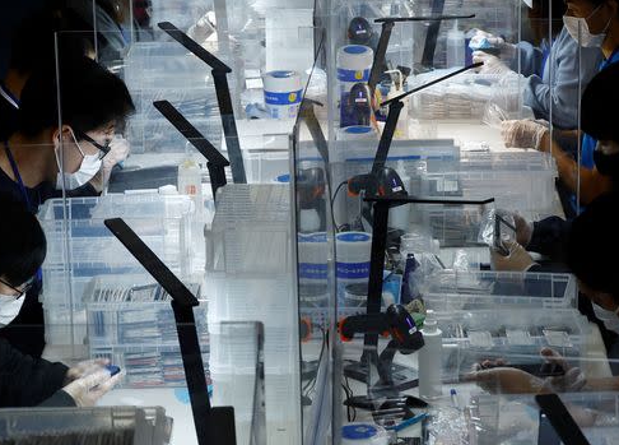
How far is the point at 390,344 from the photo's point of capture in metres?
2.92

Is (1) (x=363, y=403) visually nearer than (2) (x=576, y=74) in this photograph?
Yes

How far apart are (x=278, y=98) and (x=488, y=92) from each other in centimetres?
70

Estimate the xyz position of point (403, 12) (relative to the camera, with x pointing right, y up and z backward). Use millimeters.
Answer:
(338, 759, -5192)

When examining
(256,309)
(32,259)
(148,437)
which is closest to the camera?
(148,437)

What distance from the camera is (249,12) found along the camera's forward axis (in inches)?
200

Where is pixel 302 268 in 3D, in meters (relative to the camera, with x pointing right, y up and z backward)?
(-0.01, -0.09, -2.71)

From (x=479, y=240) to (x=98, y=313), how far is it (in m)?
1.12

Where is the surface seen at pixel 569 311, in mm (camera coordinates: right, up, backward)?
(554, -190, -3065)

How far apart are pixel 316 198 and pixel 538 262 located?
97 centimetres

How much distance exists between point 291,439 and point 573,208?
204 cm

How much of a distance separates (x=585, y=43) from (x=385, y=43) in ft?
2.81

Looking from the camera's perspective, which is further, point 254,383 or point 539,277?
point 539,277

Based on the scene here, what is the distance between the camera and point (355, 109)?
14.4ft

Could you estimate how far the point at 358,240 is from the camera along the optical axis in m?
3.45

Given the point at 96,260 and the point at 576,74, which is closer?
the point at 96,260

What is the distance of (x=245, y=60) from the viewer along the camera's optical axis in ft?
15.8

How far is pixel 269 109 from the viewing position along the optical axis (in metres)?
4.52

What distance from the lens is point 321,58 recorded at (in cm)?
411

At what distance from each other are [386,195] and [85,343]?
95cm

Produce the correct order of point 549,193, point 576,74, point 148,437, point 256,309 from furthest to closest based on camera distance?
1. point 576,74
2. point 549,193
3. point 256,309
4. point 148,437

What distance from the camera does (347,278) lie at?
3371mm

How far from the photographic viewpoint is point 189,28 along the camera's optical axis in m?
5.05
